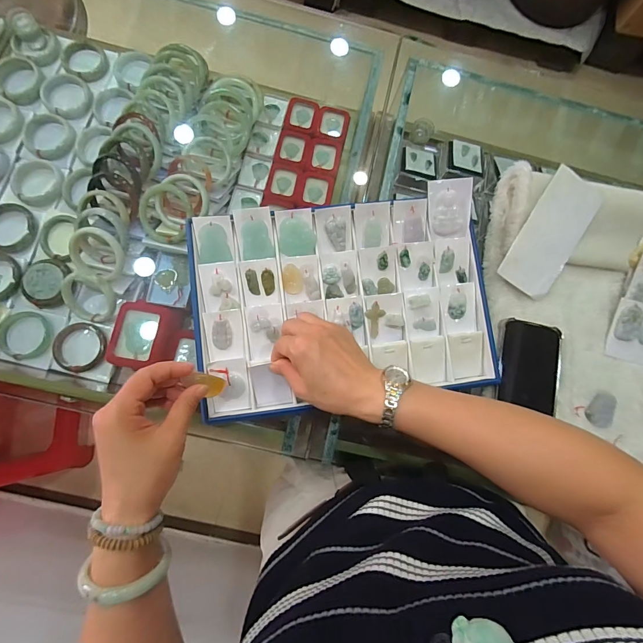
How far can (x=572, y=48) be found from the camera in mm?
1358

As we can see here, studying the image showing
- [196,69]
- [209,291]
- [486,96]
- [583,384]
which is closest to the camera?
[209,291]

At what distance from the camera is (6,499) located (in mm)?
1116

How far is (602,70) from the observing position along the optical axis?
1.44 meters

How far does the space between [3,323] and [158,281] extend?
0.21 m

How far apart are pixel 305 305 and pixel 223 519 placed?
1118 millimetres

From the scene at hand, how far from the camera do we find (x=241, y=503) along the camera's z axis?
1242 millimetres

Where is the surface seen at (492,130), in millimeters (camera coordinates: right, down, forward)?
(311, -349, 658)

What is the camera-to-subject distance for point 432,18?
139.8 centimetres

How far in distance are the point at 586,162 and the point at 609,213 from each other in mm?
264

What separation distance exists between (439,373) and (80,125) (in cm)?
66.1

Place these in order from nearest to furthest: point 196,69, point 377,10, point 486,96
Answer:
point 196,69, point 486,96, point 377,10

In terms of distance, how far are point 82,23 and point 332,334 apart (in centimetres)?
111.9

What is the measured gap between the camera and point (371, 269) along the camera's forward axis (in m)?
0.44

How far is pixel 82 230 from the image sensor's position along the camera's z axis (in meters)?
0.47

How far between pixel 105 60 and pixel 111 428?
628mm

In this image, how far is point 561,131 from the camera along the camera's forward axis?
62.4cm

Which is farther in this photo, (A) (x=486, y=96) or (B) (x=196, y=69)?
(A) (x=486, y=96)

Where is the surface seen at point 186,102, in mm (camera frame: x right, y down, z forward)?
(-200, -324, 532)

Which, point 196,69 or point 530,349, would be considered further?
point 196,69

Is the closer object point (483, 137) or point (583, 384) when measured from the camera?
point (583, 384)

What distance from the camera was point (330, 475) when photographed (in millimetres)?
462

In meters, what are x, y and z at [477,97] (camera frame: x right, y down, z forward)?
(0.277, -0.399, 0.639)
